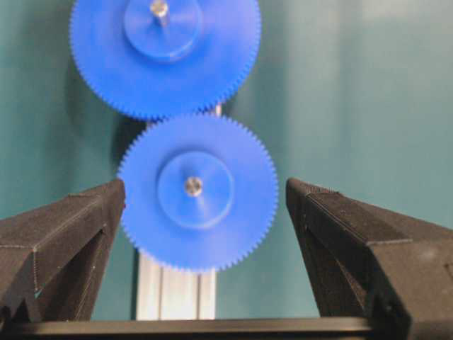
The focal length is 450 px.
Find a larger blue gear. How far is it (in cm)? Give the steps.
Location: (203, 233)
Opposite edges: (193, 116), (205, 271)
Size in the image = sqrt((205 - 193)^2 + (271 - 116)^2) = 155 px
Actual size: about 11.8 cm
Distance = focal length * actual size / size in the image = 450 * 11.8 / 155 = 34.3 cm
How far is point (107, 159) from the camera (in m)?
0.400
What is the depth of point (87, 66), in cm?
36.2
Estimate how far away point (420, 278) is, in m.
0.090
